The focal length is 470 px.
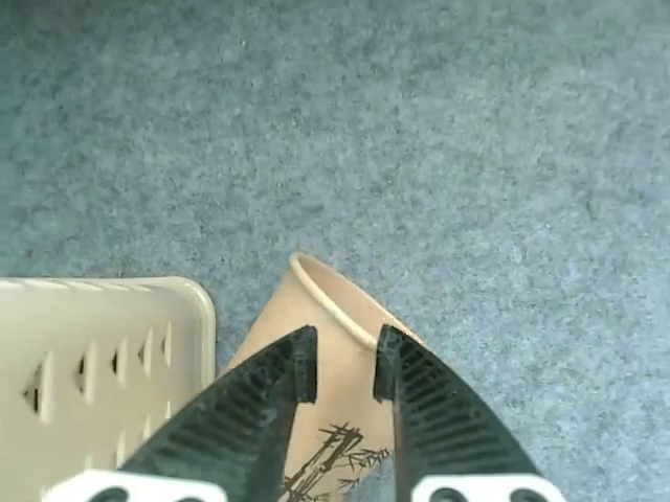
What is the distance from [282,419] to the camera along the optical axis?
10.1 centimetres

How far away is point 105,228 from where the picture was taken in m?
0.21

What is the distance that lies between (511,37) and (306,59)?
93mm

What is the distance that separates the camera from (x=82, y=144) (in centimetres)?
21.3

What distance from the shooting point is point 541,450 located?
0.20 m

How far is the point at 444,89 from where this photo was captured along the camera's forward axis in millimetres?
211

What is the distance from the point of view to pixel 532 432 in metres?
0.20

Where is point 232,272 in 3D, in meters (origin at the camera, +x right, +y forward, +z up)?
(-0.050, 0.208, -0.009)

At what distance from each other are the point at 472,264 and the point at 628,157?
8.3 centimetres

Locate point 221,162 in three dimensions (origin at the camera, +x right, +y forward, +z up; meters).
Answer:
(-0.056, 0.212, 0.040)

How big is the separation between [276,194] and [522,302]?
11.7 centimetres

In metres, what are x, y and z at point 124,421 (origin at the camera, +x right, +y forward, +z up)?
(-0.062, 0.131, -0.047)

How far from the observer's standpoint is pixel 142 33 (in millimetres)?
216

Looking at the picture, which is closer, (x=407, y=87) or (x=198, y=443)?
(x=198, y=443)

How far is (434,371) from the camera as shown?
110mm

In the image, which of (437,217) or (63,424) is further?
(437,217)

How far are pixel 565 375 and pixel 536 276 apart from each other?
44mm

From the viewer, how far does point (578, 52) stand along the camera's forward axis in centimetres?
21.1

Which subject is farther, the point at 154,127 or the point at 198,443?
the point at 154,127

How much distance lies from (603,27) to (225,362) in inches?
8.83

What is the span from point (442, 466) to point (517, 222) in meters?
0.15
